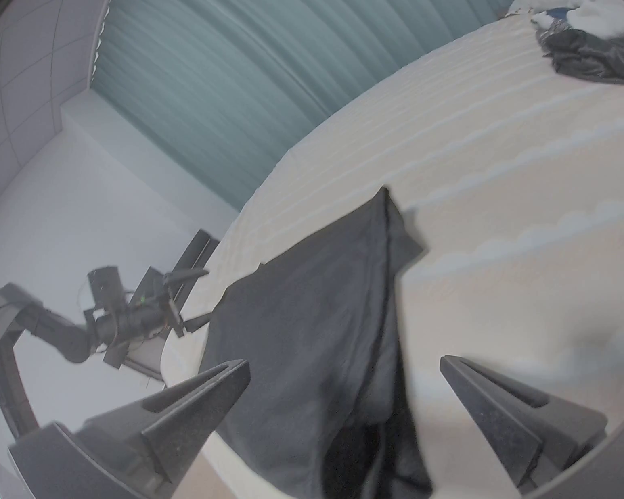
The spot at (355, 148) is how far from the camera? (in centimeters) 40.4 centimeters
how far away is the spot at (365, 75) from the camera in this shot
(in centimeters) 109.9 centimeters
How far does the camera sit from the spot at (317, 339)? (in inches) 6.1 inches
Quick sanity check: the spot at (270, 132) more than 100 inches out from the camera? no
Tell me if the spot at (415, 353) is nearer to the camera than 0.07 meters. no
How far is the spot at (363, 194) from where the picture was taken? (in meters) 0.261 meters
